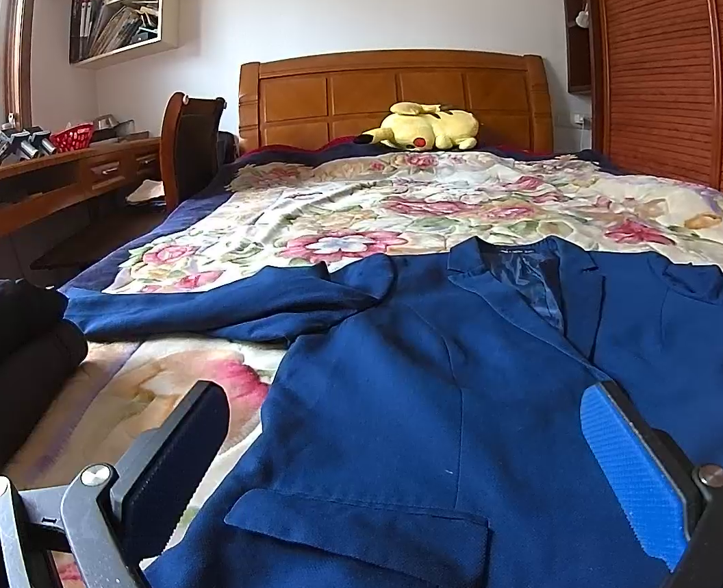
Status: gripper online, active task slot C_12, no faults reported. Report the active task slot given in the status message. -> C_12
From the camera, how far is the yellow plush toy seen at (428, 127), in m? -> By my estimate, the yellow plush toy seen at (428, 127) is 1.52 m from the camera.
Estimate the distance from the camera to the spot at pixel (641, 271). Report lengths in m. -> The spot at pixel (641, 271) appears at a camera distance of 0.44 m.
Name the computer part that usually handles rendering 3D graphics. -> The graphics card (GPU)
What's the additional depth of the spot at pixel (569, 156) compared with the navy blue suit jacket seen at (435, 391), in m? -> Along the optical axis, the spot at pixel (569, 156) is offset behind the navy blue suit jacket seen at (435, 391) by 1.22 m.
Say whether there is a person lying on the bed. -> No, nobody is lying on the bed.
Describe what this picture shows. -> A gripper is held over a blue jacket spread out on a bed with a floral cover, with a yellow plush toy by the headboard and a desk and chair to the left.
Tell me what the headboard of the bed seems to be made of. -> The headboard seems to be made of wood.
